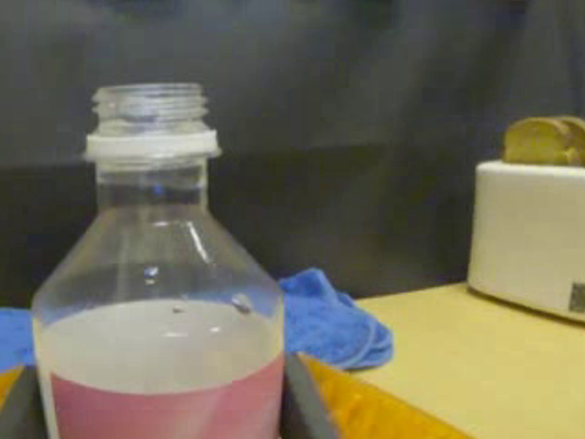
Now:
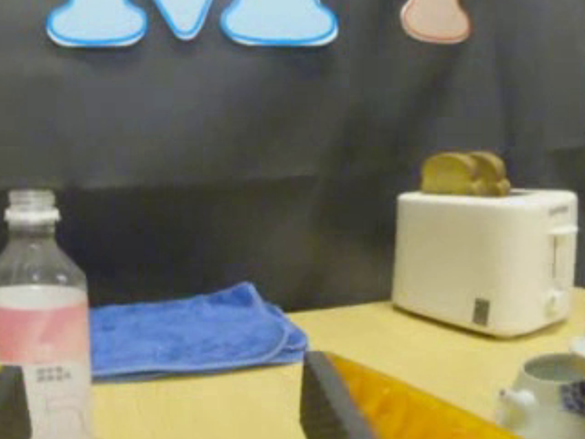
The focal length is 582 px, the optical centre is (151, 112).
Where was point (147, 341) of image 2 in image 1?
hidden
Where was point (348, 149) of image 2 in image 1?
[416, 113]
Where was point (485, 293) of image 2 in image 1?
[584, 276]
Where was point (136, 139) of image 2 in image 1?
hidden
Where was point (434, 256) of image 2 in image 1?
[521, 235]
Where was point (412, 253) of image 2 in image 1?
[494, 231]
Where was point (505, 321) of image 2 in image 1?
out of view
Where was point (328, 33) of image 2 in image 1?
out of view
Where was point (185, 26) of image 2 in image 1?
out of view
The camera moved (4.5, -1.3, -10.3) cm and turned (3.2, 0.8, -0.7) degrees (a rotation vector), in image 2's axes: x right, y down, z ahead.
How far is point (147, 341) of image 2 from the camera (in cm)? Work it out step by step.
Same point in image 1: hidden, so can't triangulate
Estimated depth ≈ 54.5 cm
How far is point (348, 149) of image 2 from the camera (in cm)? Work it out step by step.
Same point in image 1: (416, 113)
Lens distortion: too large to triangulate
Estimated depth ≈ 73.8 cm
